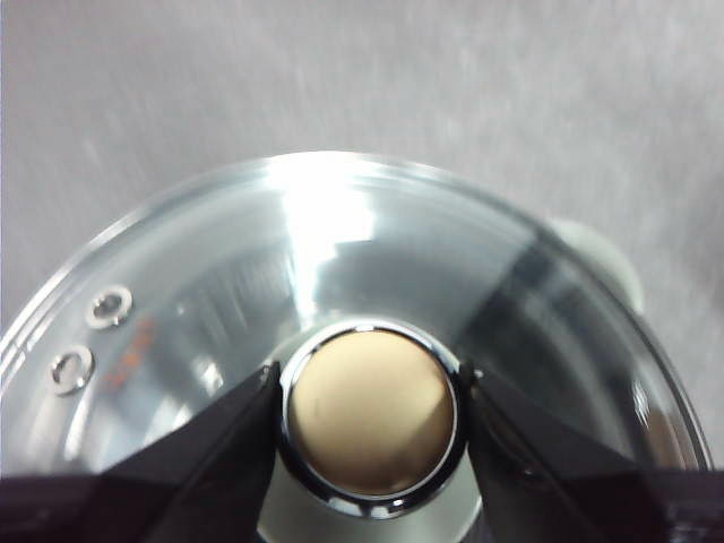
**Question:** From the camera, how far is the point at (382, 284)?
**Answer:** Around 22.4 cm.

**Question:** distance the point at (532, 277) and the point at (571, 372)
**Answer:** 4.2 cm or so.

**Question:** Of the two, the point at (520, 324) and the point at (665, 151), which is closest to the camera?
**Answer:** I'd say the point at (520, 324).

